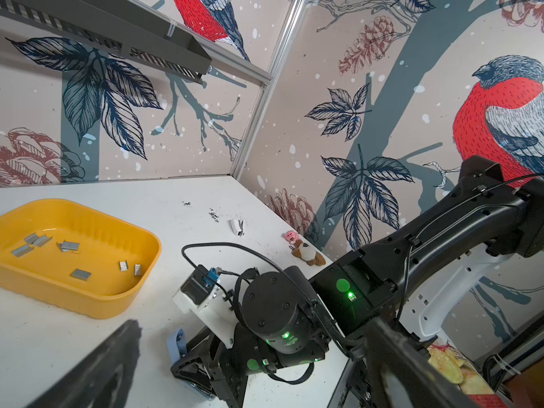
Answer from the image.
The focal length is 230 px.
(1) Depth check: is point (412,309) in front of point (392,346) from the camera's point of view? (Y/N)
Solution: N
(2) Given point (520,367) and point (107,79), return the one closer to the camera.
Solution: point (107,79)
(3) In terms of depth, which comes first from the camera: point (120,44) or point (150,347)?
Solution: point (150,347)
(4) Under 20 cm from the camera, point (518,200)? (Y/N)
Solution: N
